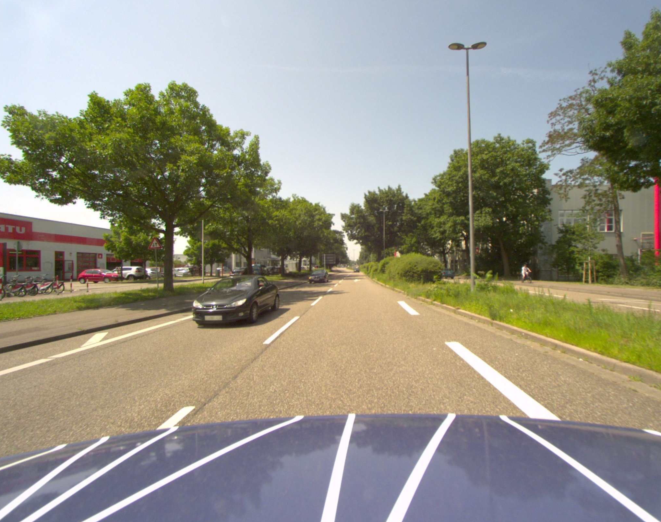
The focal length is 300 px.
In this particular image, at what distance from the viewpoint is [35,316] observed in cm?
1023

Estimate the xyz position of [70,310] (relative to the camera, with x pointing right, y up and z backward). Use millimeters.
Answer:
(-9248, -1791, -11370)

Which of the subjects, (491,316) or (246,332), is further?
(246,332)

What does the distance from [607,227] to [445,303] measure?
44057 millimetres

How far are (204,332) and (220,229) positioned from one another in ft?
52.2

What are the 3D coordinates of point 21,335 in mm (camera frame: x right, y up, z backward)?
(-7749, -1900, -8099)

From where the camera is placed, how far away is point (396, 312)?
9932 millimetres

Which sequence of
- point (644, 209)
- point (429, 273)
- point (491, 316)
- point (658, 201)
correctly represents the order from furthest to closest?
point (644, 209) > point (658, 201) > point (429, 273) > point (491, 316)

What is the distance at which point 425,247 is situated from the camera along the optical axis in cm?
6804

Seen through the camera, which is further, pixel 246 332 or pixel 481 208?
pixel 481 208

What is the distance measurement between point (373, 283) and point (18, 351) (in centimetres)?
2107

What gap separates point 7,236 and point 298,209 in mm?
29214

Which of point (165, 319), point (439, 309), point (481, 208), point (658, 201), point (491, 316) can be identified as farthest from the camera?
point (658, 201)

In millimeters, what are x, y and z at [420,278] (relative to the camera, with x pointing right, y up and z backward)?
(5609, -1090, -17713)

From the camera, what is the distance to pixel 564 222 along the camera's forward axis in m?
33.3

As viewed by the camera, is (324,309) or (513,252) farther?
(513,252)

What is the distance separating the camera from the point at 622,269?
2447cm

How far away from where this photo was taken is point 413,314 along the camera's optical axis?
31.2 feet

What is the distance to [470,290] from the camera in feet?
39.2

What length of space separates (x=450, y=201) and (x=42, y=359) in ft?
107

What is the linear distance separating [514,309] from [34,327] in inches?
533

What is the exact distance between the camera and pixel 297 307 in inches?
497

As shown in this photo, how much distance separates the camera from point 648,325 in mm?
5382
